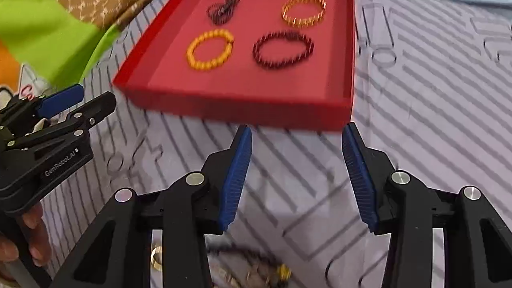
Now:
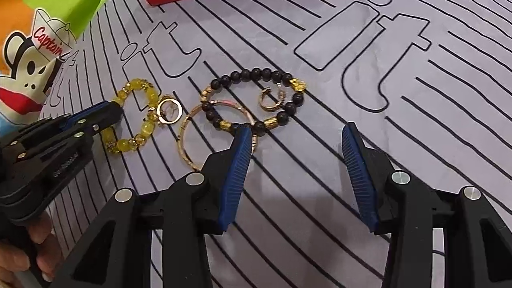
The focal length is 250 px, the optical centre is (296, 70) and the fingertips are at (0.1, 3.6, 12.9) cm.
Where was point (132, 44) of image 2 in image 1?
[117, 156]
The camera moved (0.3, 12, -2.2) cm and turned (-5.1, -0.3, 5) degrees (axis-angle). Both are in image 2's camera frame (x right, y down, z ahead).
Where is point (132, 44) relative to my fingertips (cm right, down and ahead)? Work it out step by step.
Match in image 1: (117, 156)
Lens distortion: too large to triangulate
Depth by eye ~ 23.9 cm
Right of the camera ~ -18.7 cm
Down from the camera ~ -2.9 cm
From the fingertips = (right, down, depth) - fingertips = (-18.7, -2.9, 23.9) - (0.1, 3.6, 12.9) = (-18.8, -6.5, 11.0) cm
Would closing now pinch that exact spot? no
